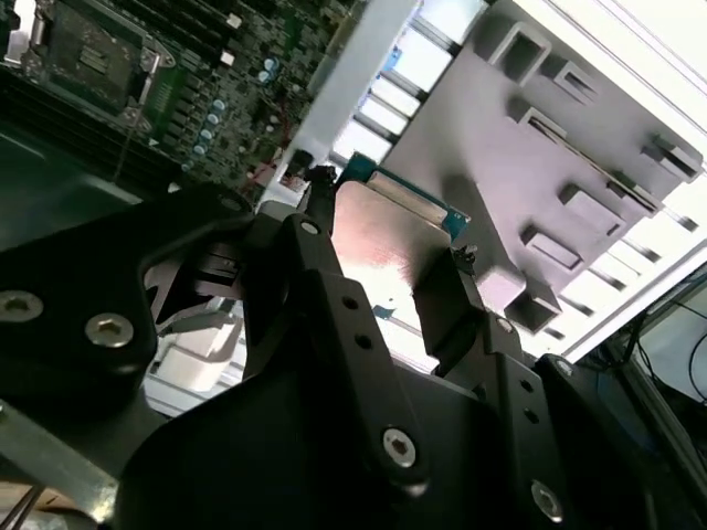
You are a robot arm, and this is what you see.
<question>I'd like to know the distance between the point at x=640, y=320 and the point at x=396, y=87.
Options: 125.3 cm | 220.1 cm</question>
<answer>125.3 cm</answer>
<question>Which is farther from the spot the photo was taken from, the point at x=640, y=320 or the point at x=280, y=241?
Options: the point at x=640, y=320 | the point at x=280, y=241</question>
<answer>the point at x=640, y=320</answer>
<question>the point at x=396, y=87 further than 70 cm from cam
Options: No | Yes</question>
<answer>No</answer>
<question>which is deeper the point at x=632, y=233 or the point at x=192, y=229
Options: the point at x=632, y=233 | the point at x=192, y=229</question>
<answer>the point at x=632, y=233</answer>
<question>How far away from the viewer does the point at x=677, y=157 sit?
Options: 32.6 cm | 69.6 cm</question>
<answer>32.6 cm</answer>
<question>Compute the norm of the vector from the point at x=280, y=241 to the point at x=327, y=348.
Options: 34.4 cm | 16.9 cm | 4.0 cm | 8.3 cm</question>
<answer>4.0 cm</answer>
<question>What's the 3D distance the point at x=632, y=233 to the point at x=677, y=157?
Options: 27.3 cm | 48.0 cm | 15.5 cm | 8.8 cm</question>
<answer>8.8 cm</answer>
